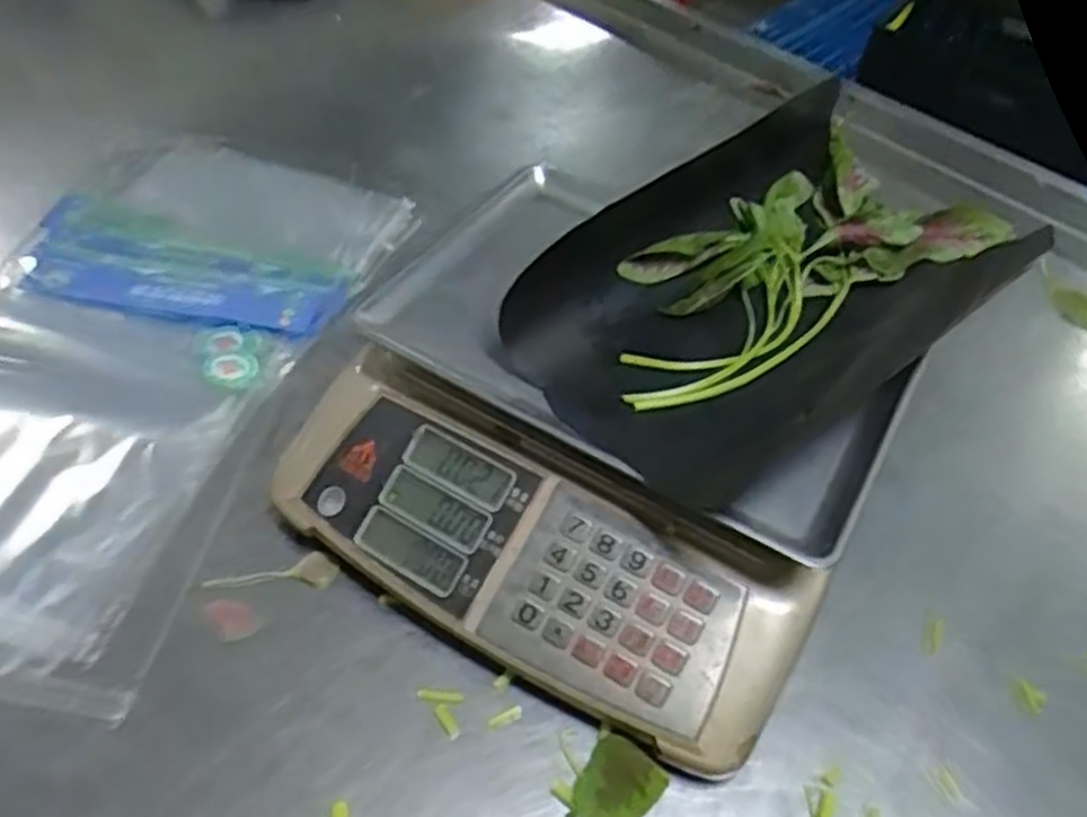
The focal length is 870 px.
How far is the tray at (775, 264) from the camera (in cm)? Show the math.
Edge pixels: (681, 504), (1046, 225)
Actual size ≈ 31.4 cm
Size in pixels = √((1046 - 681)² + (504 - 225)²) = 459 px
Depth = focal length · actual size / size in pixels = 870 · 31.4 / 459 = 59.5 cm
